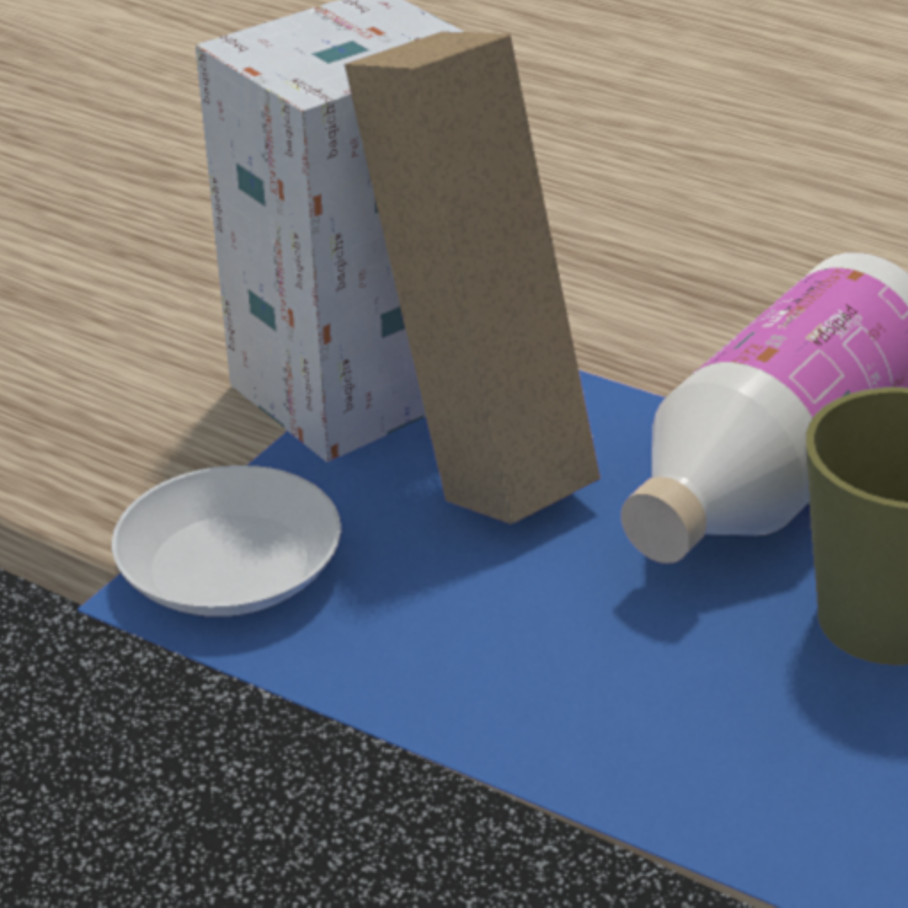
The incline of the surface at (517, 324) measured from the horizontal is 72 degrees.
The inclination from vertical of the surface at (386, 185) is 0 degrees.
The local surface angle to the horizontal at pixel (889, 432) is 82 degrees.
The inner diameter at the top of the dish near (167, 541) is 8.4 centimetres.
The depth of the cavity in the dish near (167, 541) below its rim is 1.5 centimetres.
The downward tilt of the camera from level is 36 degrees.
